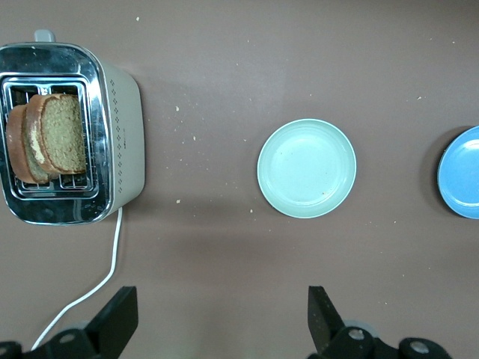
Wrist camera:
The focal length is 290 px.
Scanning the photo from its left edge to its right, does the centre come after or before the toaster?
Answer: After
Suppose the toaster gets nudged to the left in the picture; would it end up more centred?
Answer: No
